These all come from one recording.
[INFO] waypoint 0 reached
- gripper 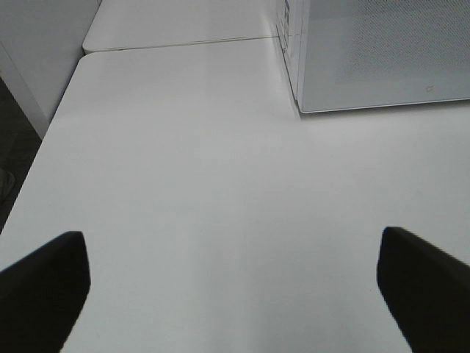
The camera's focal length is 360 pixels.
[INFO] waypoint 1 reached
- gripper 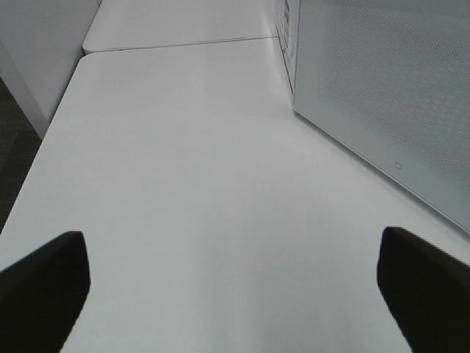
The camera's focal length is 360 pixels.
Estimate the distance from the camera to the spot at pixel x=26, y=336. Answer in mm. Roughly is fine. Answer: ~87 mm
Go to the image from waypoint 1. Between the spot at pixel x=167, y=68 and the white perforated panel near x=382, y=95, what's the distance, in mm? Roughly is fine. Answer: ~371 mm
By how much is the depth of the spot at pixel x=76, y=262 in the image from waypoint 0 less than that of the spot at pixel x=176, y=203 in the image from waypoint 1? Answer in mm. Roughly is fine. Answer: 312 mm
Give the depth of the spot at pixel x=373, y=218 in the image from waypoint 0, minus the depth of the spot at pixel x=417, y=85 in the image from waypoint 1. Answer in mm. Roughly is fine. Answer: 68 mm
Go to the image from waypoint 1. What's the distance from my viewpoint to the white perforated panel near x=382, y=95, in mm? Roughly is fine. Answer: ~373 mm
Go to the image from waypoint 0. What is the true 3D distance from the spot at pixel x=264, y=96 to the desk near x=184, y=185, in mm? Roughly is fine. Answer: ~198 mm
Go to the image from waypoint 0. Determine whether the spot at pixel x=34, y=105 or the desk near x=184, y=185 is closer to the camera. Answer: the desk near x=184, y=185
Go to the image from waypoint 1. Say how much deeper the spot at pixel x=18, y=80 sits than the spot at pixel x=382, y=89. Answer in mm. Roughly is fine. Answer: ~126 mm
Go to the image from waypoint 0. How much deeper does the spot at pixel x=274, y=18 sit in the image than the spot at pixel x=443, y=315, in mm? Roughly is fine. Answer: ~612 mm
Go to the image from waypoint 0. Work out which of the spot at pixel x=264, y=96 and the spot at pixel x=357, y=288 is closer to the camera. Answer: the spot at pixel x=357, y=288
